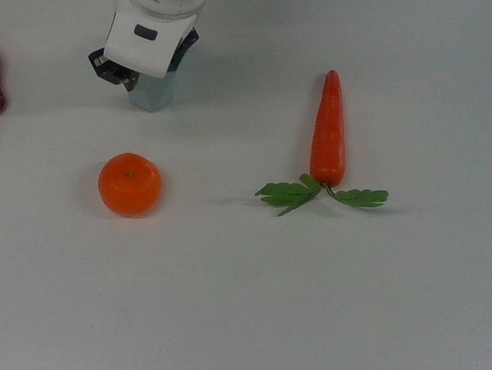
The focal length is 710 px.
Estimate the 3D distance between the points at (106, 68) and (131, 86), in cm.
8.6
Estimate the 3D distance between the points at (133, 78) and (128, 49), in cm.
17.2
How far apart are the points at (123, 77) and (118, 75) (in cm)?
2.5
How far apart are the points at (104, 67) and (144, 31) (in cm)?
12.7
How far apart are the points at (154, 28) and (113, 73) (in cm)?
14.2
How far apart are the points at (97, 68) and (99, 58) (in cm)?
1.2
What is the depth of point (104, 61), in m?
0.78
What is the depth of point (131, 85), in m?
0.85
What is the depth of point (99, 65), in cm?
77.7
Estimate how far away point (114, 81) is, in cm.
81.5
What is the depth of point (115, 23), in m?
0.66
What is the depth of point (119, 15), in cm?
66.3
